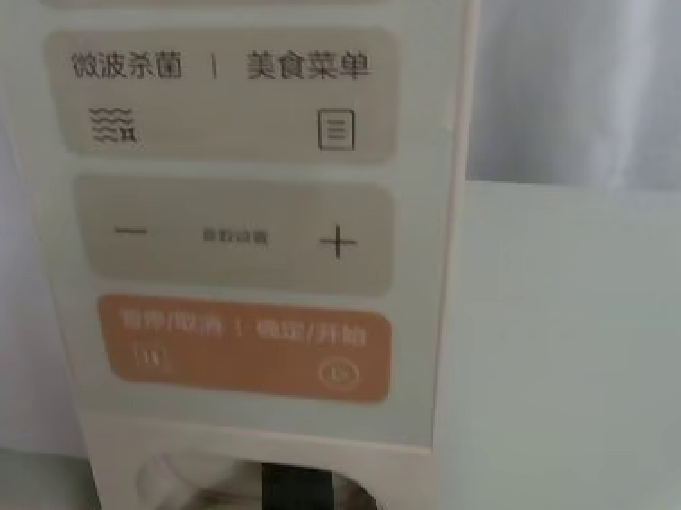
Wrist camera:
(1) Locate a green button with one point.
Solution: No green button in view
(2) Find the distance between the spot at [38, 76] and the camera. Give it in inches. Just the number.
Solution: 4.6
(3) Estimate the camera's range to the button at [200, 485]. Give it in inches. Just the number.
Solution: 6.6
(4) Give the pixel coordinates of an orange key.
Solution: [243, 345]
